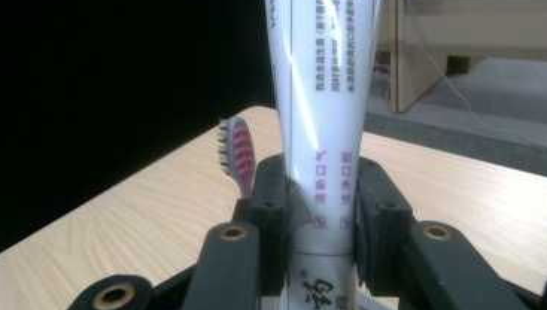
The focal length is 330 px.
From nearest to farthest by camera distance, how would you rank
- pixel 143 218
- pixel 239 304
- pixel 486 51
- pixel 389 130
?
pixel 239 304
pixel 143 218
pixel 486 51
pixel 389 130

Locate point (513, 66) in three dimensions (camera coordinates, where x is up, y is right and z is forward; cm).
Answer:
(50.7, 137.0, 179.1)

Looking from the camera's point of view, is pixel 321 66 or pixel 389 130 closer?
pixel 321 66

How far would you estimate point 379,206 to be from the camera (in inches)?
2.86

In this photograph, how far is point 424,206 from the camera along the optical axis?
0.31 metres

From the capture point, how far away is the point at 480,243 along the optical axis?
0.26 m

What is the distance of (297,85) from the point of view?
0.08m

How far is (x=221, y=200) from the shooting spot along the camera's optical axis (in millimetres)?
387

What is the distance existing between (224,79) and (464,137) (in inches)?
46.49

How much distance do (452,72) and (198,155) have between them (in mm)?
1889

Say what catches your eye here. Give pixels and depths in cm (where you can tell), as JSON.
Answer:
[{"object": "toothpaste tube", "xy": [321, 130], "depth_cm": 8.1}, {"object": "toothbrush", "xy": [237, 154]}]

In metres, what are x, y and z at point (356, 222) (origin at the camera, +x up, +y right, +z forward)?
(-0.018, 0.022, 0.084)

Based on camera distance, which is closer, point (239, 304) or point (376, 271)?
point (239, 304)

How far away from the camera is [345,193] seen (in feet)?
0.27

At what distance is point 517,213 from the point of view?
28.0 centimetres

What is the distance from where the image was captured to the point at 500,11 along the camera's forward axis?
44.84 inches

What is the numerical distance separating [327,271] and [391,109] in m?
1.70

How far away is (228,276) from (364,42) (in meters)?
0.06
